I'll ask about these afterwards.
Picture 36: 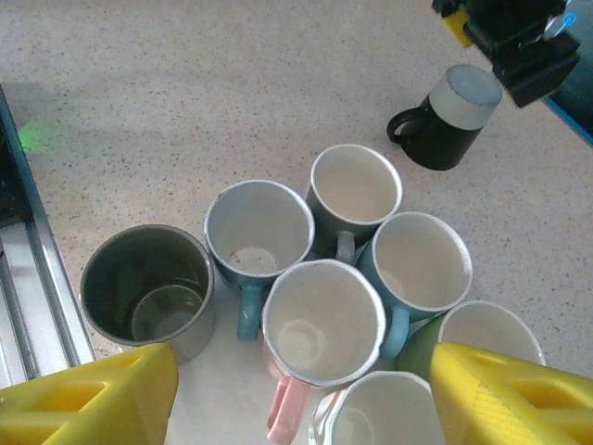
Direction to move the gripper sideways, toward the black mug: right.
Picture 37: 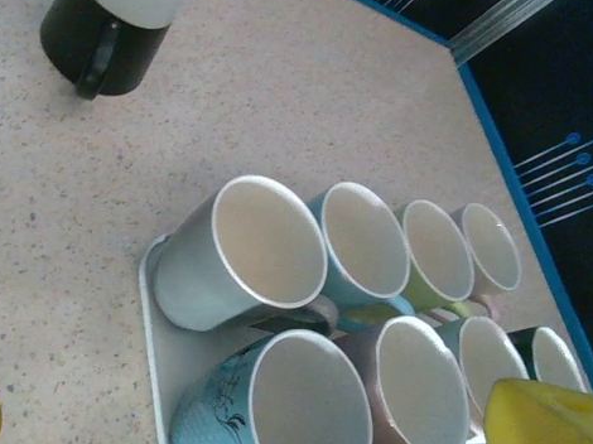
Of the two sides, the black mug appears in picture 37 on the left.
